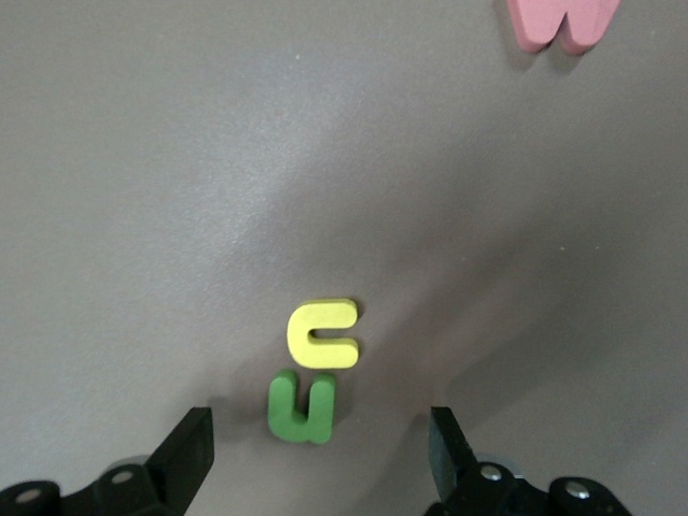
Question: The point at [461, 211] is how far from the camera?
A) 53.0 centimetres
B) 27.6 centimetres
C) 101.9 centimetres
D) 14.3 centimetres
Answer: D)

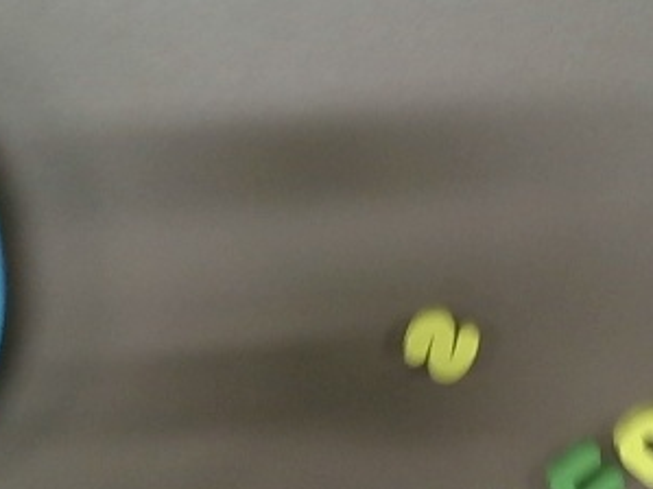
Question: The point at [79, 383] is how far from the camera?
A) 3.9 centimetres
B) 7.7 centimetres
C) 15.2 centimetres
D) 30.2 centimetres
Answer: D)

